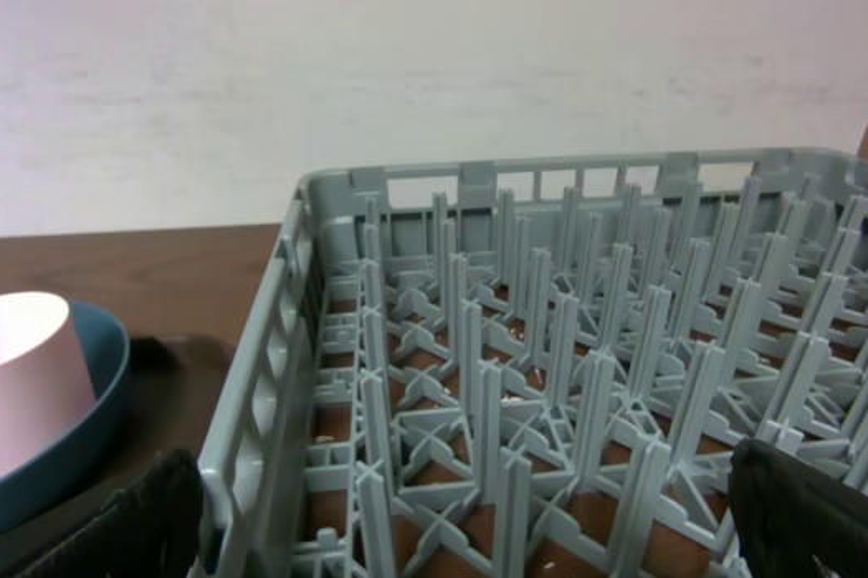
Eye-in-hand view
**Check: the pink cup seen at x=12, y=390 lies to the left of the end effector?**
yes

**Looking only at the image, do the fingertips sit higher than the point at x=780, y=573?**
yes

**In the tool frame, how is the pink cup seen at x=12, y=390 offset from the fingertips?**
left: 21.1 cm, down: 7.5 cm, forward: 13.8 cm

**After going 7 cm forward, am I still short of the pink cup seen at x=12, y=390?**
yes

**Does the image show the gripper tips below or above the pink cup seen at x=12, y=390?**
below

